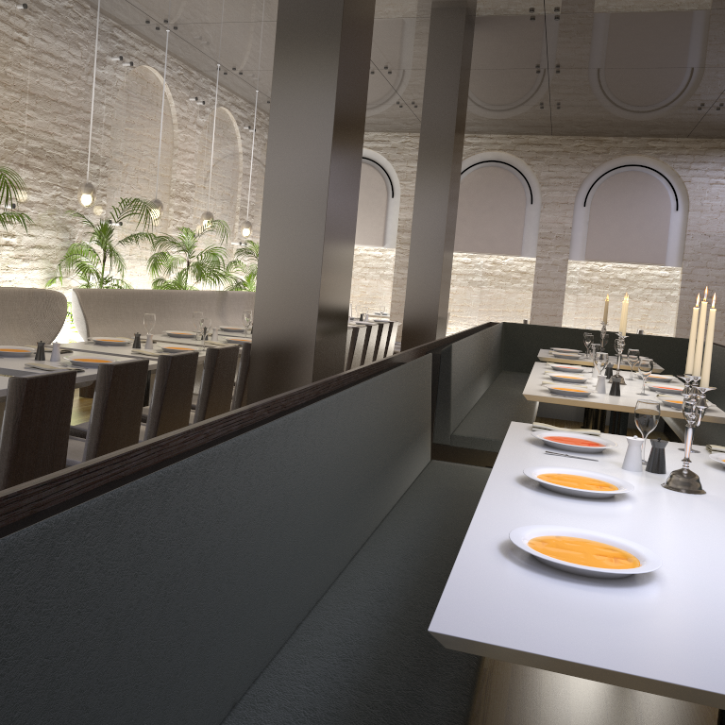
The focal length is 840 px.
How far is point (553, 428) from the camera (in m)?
3.587
